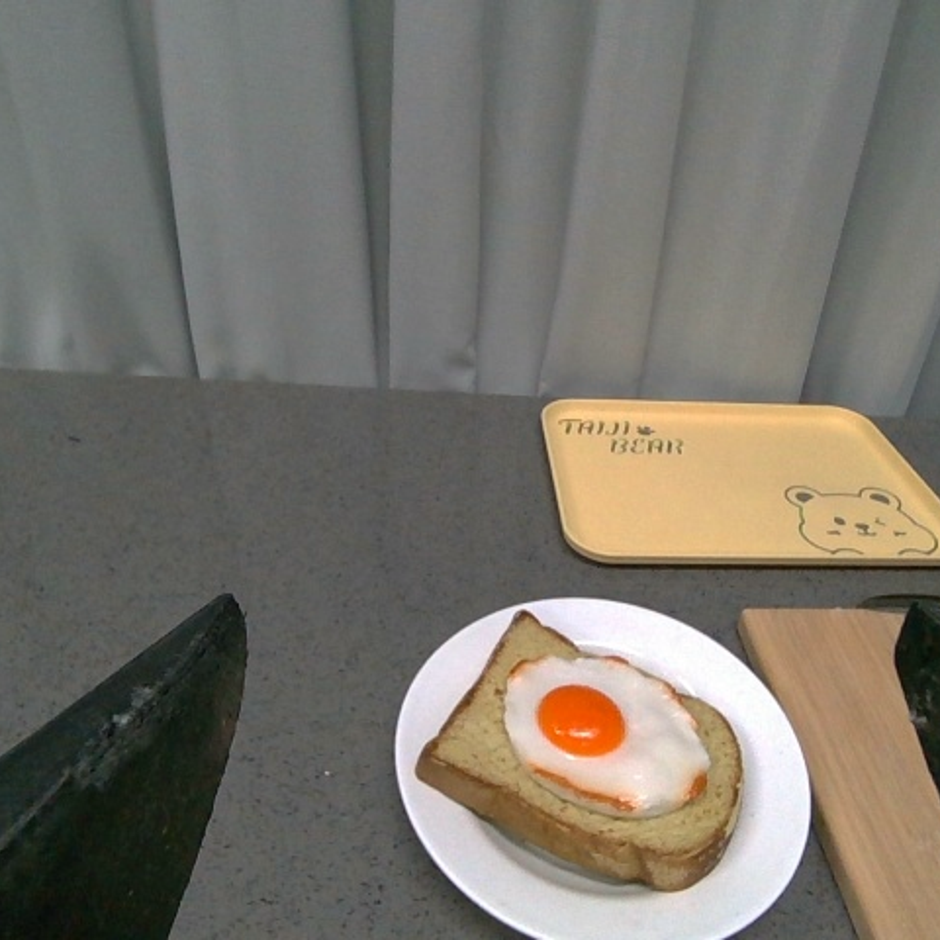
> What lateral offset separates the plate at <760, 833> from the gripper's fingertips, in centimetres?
right: 11.2 centimetres
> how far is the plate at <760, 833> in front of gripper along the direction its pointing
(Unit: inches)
5.8 inches
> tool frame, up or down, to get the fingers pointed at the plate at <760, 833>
down
